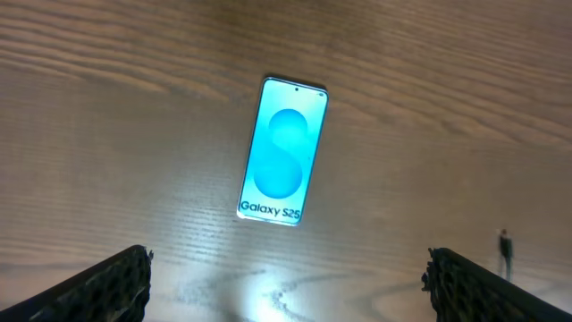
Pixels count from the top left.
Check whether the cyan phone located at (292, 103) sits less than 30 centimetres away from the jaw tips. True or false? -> True.
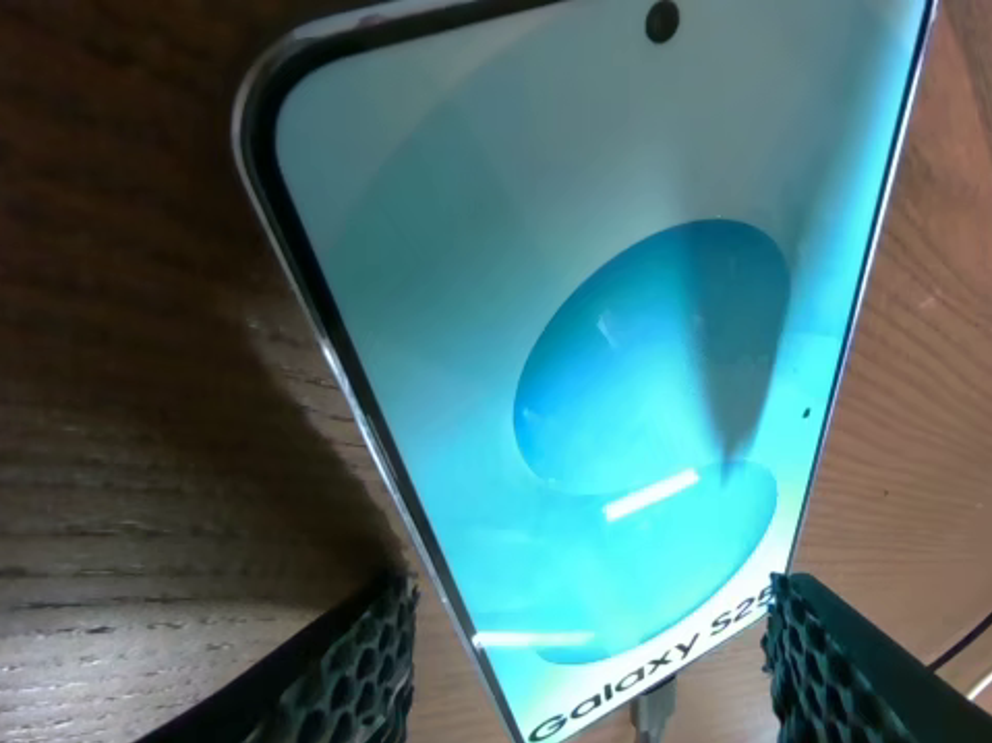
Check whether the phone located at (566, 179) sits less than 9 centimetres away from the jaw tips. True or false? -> True.
